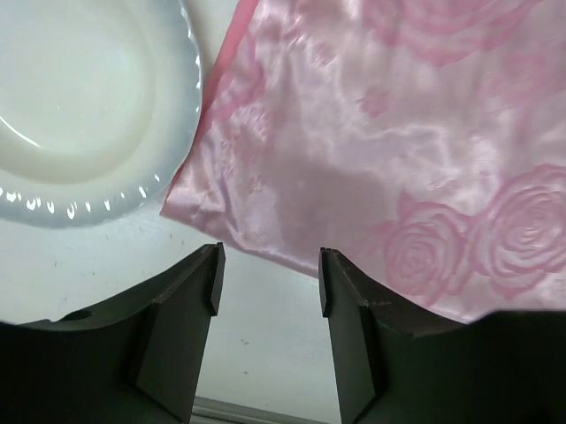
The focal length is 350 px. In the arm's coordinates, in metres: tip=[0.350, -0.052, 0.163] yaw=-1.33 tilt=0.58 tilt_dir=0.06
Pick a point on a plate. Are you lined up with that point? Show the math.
Plate: at (101, 75)
Where the gripper would land: (256, 183)
Gap right in the picture ≈ -0.112 m
Gap up in the picture ≈ 0.081 m
Picture right, in the arm's axes = (cos(yaw), sin(yaw)) = (cos(-1.33), sin(-1.33)) = (0.238, -0.971)
Picture up, in the arm's axes = (-sin(yaw), cos(yaw)) = (0.971, 0.238)
Move = gap right × picture right + gap up × picture up = -0.112 × (0.238, -0.971) + 0.081 × (0.971, 0.238) = (0.052, 0.128) m
Target = tip + move = (0.350, -0.052) + (0.052, 0.128) = (0.402, 0.076) m
Length of the move = √(0.052² + 0.128²) = 0.138 m
Lined up (within 0.02 m)? 0.138 ≥ 0.02, so no
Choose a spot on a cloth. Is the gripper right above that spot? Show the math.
Cloth: at (386, 132)
Where the gripper would land: (256, 183)
Gap right in the picture ≈ 0.107 m
Gap up in the picture ≈ 0.040 m
Picture right, in the arm's axes = (cos(yaw), sin(yaw)) = (cos(-1.33), sin(-1.33)) = (0.238, -0.971)
Picture up, in the arm's axes = (-sin(yaw), cos(yaw)) = (0.971, 0.238)
Move = gap right × picture right + gap up × picture up = 0.107 × (0.238, -0.971) + 0.040 × (0.971, 0.238) = (0.064, -0.094) m
Target = tip + move = (0.350, -0.052) + (0.064, -0.094) = (0.414, -0.146) m
Length of the move = √(0.064² + (-0.094)²) = 0.114 m
Lined up (within 0.02 m)? 0.114 ≥ 0.02, so no
